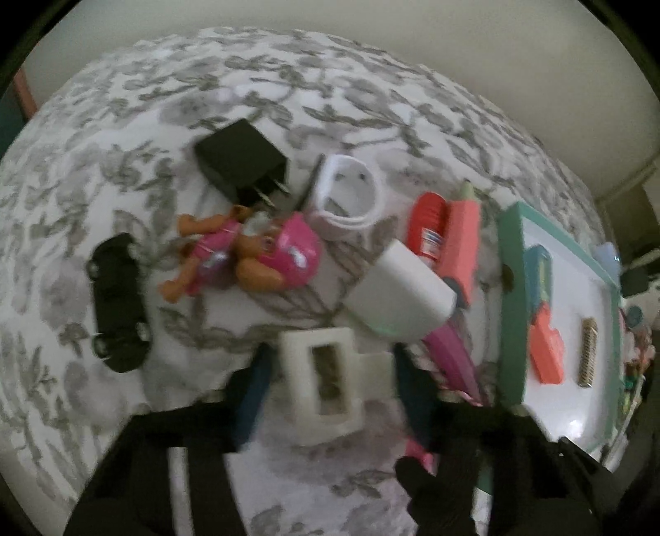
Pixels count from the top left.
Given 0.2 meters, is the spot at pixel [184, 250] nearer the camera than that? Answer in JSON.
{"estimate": true}
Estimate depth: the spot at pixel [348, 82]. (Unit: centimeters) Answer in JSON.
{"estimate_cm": 20.8}
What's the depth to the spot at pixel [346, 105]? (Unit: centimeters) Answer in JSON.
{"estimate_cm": 19.2}
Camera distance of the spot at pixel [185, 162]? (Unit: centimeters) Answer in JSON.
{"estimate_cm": 14.8}
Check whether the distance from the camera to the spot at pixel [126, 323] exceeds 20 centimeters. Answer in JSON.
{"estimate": false}
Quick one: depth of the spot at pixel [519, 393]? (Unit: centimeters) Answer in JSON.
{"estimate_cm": 11.4}
